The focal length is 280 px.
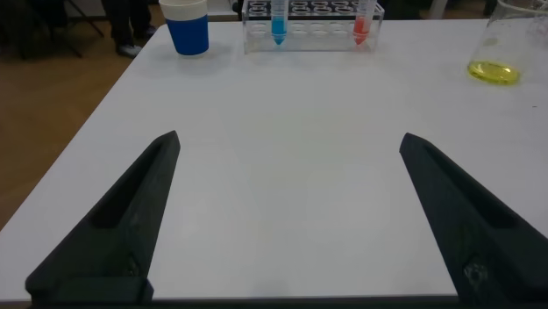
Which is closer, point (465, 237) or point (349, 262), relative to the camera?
point (465, 237)

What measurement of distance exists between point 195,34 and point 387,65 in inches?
12.90

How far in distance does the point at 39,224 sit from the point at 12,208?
1229mm

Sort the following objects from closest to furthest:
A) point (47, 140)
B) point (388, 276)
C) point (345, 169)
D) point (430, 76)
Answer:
point (388, 276)
point (345, 169)
point (430, 76)
point (47, 140)

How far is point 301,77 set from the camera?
1.467 ft

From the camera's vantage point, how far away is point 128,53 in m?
2.08

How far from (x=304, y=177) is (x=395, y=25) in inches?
19.12

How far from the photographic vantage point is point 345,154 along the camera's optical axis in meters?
0.32

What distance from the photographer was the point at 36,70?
1.95 meters

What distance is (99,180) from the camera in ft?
0.96

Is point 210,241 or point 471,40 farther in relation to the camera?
point 471,40

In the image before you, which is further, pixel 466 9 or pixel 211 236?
pixel 466 9

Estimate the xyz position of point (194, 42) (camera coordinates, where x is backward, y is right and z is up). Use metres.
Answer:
(-0.473, -0.135, 0.189)

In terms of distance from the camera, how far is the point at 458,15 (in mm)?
2703

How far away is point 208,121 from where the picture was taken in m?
0.37

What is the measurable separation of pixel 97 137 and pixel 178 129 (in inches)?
3.86

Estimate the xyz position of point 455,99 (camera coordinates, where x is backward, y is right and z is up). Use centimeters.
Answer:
(-40.4, 25.7, 7.8)

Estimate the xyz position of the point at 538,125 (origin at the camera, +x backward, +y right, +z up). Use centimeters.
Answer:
(-36.2, 33.4, 3.6)

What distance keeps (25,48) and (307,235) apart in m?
2.68

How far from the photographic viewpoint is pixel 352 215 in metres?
0.27

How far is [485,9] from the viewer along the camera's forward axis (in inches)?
107.52

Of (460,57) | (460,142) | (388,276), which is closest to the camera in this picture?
(388,276)

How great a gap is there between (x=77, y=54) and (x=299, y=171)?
2465 millimetres
